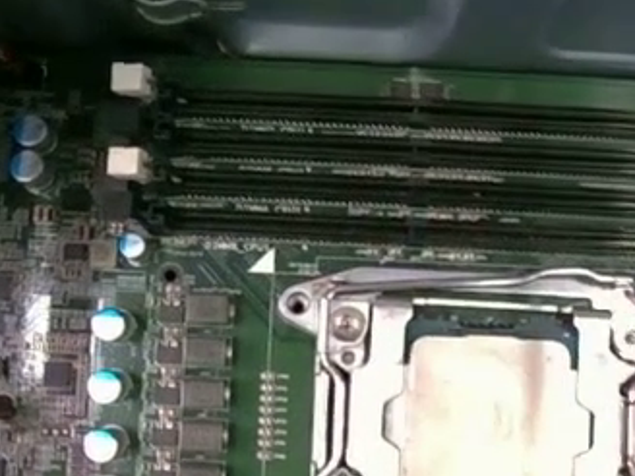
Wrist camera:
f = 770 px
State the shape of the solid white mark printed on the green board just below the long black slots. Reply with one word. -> Triangle
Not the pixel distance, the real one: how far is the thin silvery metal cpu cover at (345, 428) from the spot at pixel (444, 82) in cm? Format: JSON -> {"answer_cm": 9.1}
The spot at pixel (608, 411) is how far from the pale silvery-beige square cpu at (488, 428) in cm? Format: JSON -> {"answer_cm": 3.0}
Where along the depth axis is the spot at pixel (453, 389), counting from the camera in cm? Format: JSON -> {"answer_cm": 17.9}
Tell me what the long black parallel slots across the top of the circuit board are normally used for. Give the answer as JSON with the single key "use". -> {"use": "holding memory modules (RAM)"}
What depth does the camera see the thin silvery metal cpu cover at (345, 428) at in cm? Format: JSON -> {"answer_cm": 18.1}
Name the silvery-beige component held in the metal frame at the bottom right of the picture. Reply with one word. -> CPU
